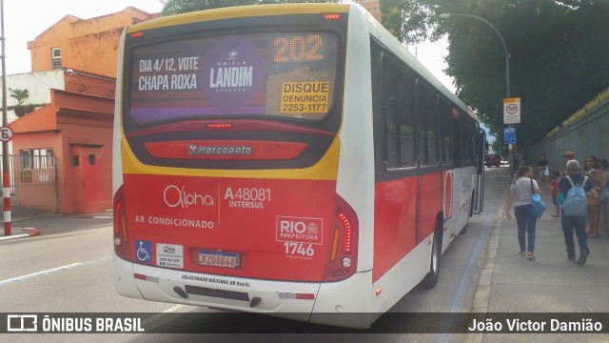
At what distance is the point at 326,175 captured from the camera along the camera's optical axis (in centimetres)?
418

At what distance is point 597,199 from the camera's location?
33.2 feet

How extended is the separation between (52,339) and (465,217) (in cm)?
935

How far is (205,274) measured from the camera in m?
4.54

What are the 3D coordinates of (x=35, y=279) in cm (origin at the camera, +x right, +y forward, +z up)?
(-427, 835, -171)

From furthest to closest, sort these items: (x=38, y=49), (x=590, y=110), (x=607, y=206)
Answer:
(x=38, y=49) → (x=590, y=110) → (x=607, y=206)

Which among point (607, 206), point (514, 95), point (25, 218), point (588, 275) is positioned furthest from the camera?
point (514, 95)

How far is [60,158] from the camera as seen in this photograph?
20250 mm

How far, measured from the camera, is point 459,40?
28.9 meters

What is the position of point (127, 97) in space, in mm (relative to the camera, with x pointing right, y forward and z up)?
(-1715, 5109, 716)

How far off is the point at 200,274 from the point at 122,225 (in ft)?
3.38

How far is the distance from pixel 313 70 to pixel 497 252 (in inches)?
274

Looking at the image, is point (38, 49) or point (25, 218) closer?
point (25, 218)

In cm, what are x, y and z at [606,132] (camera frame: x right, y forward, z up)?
(727, 1266, 93)

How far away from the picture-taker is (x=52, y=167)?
2030 cm

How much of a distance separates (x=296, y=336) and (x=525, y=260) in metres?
5.36

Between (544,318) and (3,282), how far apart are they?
770cm

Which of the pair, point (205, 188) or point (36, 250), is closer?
point (205, 188)

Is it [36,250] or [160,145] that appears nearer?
[160,145]

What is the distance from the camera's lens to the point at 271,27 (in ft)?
14.6

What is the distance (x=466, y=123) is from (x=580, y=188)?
3826mm

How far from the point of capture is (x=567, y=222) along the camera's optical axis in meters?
8.51

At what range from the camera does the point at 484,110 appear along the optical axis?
4225 cm
